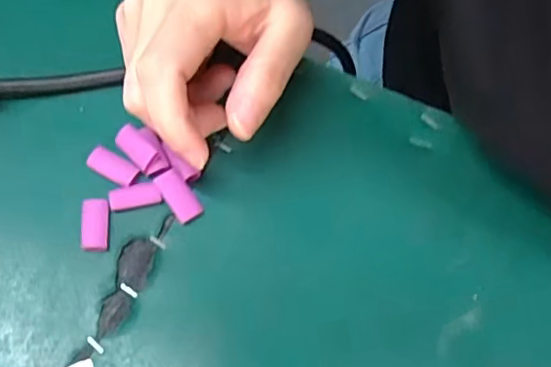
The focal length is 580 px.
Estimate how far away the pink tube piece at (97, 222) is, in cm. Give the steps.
Opposite edges: (95, 198), (94, 251)
True size ≈ 2.5 cm
Apparent size = √((95 − 94)² + (251 − 198)²) = 53 px
Distance = focal length × true size / apparent size = 580 × 2.5 / 53 = 27.4 cm
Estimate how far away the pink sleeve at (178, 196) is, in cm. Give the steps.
Opposite edges: (162, 172), (194, 220)
True size ≈ 2.8 cm
Apparent size = √((194 − 162)² + (220 − 172)²) = 58 px
Distance = focal length × true size / apparent size = 580 × 2.8 / 58 = 28.0 cm
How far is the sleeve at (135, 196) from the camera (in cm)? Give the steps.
Opposite edges: (109, 202), (159, 191)
True size ≈ 2.5 cm
Apparent size = √((159 − 109)² + (202 − 191)²) = 51 px
Distance = focal length × true size / apparent size = 580 × 2.5 / 51 = 28.4 cm
